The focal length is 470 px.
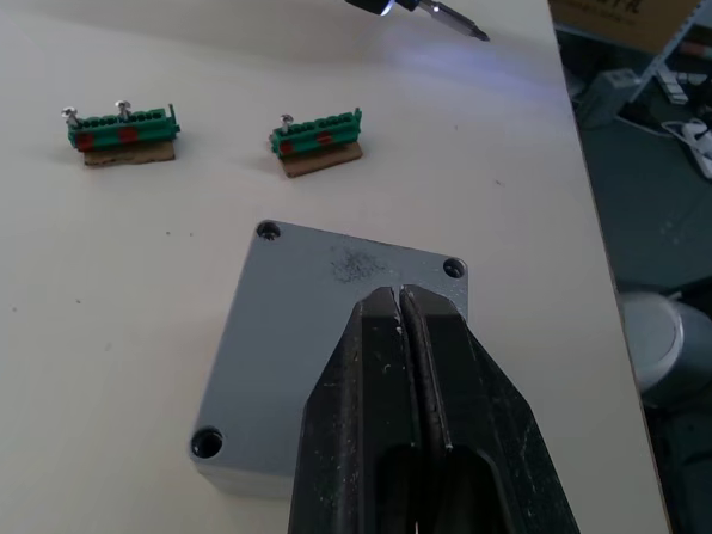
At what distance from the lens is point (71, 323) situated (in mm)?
179

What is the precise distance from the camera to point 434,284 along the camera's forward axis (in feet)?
0.49

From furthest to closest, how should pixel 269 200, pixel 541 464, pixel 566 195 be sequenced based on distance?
pixel 566 195
pixel 269 200
pixel 541 464

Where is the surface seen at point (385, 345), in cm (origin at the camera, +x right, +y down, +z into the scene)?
(0.4, 1.2, 7.1)

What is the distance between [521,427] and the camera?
0.06 m

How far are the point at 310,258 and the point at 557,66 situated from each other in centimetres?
28.3

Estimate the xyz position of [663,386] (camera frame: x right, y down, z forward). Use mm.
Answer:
(218, 85, 332)

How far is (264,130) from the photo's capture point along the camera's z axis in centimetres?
24.9

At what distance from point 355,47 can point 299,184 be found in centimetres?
11.8

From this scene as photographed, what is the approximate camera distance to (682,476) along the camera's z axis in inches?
11.66

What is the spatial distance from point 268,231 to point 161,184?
95 mm

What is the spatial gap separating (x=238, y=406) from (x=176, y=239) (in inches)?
4.31

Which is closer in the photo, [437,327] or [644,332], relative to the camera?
[437,327]

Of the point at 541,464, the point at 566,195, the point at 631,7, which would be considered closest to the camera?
the point at 541,464

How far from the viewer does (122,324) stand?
18.3 centimetres

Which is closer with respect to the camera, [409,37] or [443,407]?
[443,407]

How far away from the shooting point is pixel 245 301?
0.14m

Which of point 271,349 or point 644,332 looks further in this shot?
point 644,332

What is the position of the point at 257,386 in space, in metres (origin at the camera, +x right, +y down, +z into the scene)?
(-0.026, 0.031, 0.125)

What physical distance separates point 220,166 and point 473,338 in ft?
0.62

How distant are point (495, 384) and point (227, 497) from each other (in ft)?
0.41

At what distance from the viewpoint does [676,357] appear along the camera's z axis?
1.077 ft

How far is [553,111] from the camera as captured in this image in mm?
306
